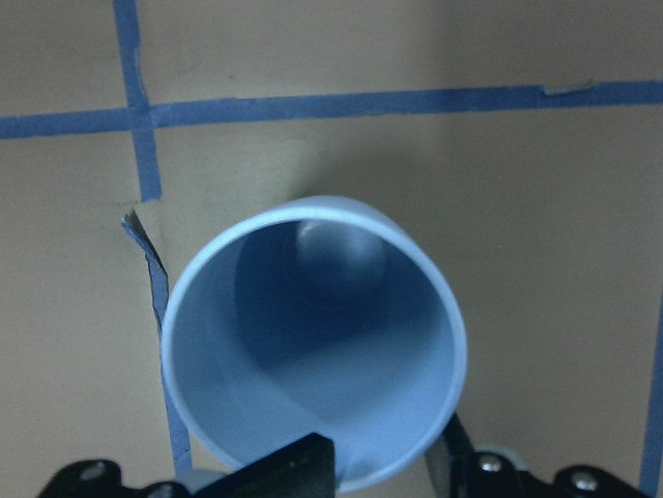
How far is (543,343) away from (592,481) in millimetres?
136

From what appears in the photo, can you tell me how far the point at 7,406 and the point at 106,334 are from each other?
0.239 ft

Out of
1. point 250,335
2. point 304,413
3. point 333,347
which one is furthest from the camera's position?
point 333,347

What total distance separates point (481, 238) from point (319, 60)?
0.106 metres

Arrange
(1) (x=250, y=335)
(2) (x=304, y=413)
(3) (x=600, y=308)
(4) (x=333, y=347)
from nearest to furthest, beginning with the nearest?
1. (2) (x=304, y=413)
2. (1) (x=250, y=335)
3. (4) (x=333, y=347)
4. (3) (x=600, y=308)

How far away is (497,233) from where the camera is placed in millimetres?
219

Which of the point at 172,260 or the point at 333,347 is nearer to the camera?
the point at 333,347

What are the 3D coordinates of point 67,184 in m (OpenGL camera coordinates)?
(-0.125, 0.030, -0.223)

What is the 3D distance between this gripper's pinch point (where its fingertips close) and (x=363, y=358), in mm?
33

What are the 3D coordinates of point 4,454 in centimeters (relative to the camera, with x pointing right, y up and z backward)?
(-18.2, -11.3, -26.1)

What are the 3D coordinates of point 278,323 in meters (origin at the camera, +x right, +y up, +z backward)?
(-0.024, -0.032, -0.203)

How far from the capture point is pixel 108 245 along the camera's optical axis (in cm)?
22.9

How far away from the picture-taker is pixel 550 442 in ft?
0.798

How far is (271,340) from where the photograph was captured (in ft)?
0.636

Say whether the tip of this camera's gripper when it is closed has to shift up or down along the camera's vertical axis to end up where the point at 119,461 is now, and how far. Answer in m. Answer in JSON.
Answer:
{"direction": "down", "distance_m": 0.057}

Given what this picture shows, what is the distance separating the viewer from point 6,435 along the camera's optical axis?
0.845ft

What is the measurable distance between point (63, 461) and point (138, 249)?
0.131m

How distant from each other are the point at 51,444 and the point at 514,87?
293 millimetres

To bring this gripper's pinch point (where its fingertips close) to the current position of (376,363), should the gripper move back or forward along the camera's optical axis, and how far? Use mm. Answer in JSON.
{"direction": "forward", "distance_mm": 22}

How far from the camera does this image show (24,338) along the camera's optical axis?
0.797ft

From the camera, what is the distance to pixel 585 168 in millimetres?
210

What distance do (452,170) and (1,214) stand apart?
0.213 metres

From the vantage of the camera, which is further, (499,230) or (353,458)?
(499,230)

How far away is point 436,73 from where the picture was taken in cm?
20.4

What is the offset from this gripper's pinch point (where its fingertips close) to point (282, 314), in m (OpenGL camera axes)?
(-0.035, 0.029, -0.048)

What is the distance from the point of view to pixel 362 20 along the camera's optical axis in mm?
200

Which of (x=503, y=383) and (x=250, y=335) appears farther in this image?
(x=503, y=383)
